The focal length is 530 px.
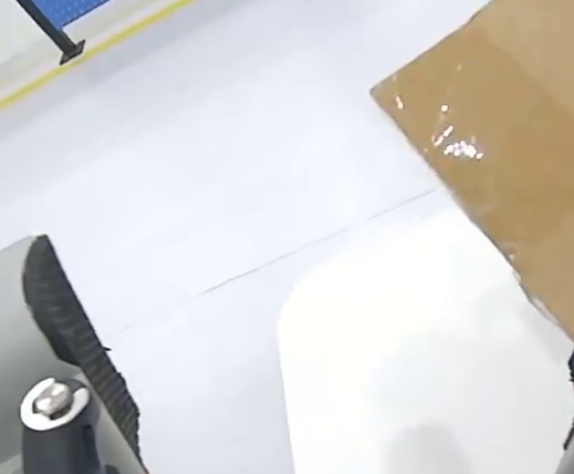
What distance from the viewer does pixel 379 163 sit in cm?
136.3

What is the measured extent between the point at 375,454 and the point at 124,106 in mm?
2101

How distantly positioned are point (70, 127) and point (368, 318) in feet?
7.158

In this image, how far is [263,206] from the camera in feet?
4.788

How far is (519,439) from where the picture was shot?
0.236 m

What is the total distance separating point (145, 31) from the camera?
8.266 ft

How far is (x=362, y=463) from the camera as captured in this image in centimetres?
26.3

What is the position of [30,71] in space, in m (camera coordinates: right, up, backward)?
(-1.282, 0.827, -2.793)

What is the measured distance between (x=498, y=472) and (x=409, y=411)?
0.053 metres

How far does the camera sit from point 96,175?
192.9 cm

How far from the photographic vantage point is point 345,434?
27.7cm

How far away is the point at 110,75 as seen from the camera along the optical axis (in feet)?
7.805

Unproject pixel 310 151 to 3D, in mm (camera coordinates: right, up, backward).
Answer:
(67, 240, -1508)

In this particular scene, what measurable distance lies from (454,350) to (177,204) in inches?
55.93

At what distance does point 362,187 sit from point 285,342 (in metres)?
1.044

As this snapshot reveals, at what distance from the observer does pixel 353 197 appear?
1.334m

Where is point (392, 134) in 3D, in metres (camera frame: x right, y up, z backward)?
(0.279, 0.272, -1.402)
